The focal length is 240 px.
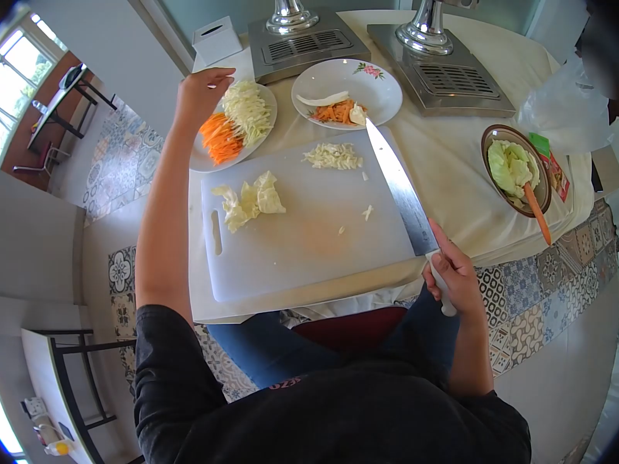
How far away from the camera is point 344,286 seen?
0.33 meters

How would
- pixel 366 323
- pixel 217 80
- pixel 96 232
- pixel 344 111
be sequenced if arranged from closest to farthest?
1. pixel 217 80
2. pixel 344 111
3. pixel 366 323
4. pixel 96 232

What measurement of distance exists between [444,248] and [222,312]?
13.56 inches

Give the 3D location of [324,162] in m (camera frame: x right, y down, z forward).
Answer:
(0.024, -0.110, 0.366)

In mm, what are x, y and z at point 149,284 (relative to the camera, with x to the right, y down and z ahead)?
(-192, 61, 233)

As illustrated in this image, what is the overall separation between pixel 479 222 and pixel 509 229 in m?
0.08

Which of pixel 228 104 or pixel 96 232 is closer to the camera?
pixel 228 104

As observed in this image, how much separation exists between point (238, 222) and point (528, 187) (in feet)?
1.68

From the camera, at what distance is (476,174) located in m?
0.34

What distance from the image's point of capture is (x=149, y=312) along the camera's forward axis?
0.716 feet

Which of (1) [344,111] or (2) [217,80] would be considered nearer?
(2) [217,80]

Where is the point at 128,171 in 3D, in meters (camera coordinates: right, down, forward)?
(-1.456, -0.500, 1.473)

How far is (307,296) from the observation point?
0.34 m

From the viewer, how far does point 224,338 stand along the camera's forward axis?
45.8 centimetres

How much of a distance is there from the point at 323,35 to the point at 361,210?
0.46 meters

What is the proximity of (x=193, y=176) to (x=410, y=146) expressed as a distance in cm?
39.6

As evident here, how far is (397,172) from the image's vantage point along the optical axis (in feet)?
0.93

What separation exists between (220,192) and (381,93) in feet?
1.13

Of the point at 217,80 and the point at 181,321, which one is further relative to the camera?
the point at 217,80

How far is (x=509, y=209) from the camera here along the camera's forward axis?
32.2 cm

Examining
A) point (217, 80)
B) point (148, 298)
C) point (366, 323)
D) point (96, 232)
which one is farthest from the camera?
point (96, 232)

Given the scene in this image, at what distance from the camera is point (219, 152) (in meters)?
0.39

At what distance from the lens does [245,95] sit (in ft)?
1.22
